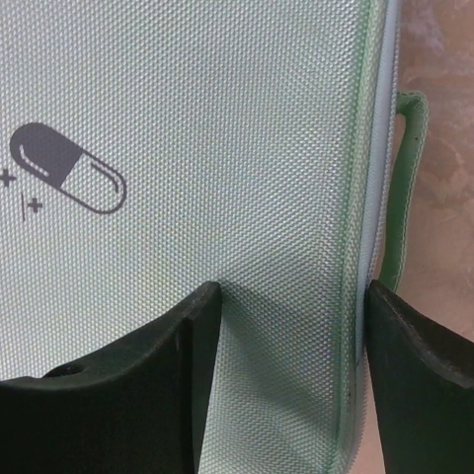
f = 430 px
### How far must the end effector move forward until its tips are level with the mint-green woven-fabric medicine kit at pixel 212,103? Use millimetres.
33 mm

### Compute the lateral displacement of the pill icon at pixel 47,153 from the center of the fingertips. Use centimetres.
Left by 7.9 cm

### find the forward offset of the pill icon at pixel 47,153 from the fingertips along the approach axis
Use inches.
1.1 in

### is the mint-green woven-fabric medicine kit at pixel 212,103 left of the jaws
Yes

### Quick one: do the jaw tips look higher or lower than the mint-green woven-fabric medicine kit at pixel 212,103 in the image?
Lower

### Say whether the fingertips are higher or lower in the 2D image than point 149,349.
Higher

